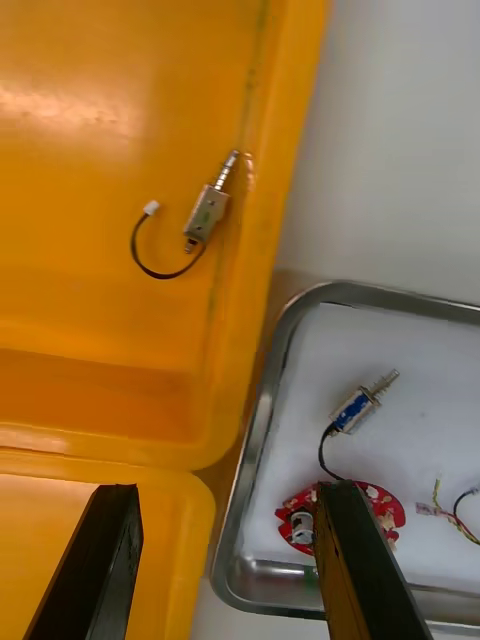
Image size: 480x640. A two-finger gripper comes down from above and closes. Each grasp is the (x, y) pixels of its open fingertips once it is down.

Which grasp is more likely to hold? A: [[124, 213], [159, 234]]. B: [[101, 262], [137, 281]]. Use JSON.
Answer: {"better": "A", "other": "misses"}

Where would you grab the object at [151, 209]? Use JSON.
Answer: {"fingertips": [[113, 233], [163, 240]]}

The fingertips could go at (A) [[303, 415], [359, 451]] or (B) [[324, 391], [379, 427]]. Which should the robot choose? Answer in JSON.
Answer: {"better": "B", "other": "slips"}

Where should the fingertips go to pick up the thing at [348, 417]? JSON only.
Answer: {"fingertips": [[328, 393], [374, 425]]}

